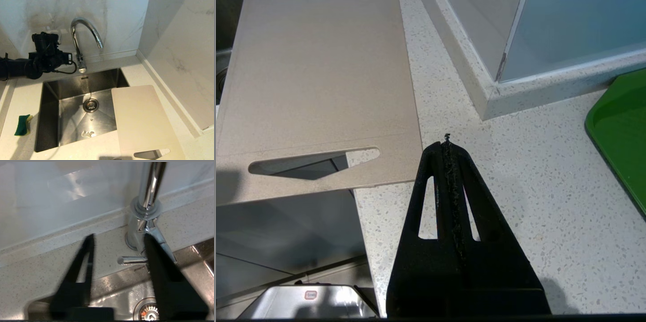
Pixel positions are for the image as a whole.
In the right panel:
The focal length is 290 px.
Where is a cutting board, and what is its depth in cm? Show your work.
Position in the image: (317, 85)
Opposite edges: (219, 104), (411, 80)
Apparent size = √((411 − 219)² + (104 − 80)²) = 193 px
Physical size ≈ 25.6 cm
Distance = focal length × physical size ÷ apparent size = 290 × 25.6 ÷ 193 = 38.5 cm
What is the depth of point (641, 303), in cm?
26.5
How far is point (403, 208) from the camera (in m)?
0.311
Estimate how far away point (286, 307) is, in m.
0.888
